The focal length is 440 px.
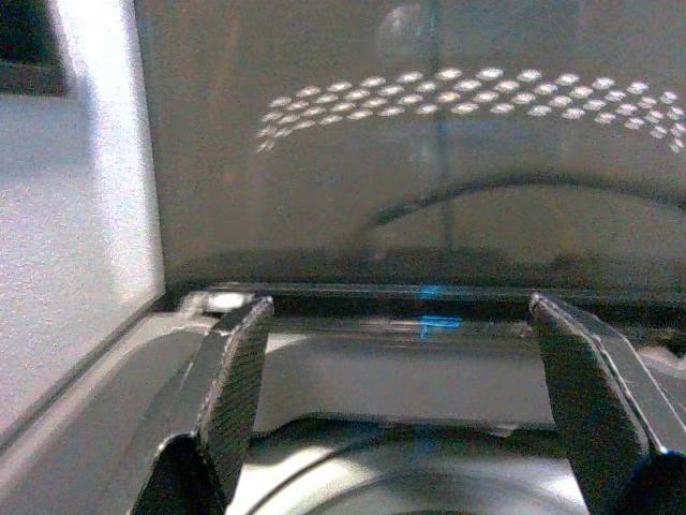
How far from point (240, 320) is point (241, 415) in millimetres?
20

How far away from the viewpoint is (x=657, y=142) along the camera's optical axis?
291 millimetres

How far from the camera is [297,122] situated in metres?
0.309

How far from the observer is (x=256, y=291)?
0.335 m

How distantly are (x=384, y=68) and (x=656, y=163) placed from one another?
7.77 inches

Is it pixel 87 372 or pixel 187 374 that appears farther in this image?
pixel 87 372

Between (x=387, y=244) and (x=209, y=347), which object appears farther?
(x=387, y=244)

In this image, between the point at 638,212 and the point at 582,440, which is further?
the point at 638,212

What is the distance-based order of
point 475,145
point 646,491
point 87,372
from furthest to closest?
point 475,145 → point 87,372 → point 646,491

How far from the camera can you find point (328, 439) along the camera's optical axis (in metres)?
0.402

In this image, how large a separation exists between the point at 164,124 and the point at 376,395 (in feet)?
0.855

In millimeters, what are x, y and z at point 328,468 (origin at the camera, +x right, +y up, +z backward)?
(-18, -200, -403)

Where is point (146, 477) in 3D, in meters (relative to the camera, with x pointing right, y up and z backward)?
(-0.030, -0.033, -0.063)

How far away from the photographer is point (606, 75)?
28.2 cm

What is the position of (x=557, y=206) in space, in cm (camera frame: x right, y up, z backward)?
(15.3, 3.4, -31.5)

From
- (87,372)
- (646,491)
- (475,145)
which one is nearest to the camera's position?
(646,491)

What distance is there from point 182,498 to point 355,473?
37.9 centimetres

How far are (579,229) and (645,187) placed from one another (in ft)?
0.164

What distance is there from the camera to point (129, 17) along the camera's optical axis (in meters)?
0.292

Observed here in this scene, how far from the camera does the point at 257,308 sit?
4.11 inches

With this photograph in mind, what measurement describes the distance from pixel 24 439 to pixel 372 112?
28.3cm

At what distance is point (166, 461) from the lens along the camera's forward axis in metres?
0.067

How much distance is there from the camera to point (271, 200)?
1.078 feet
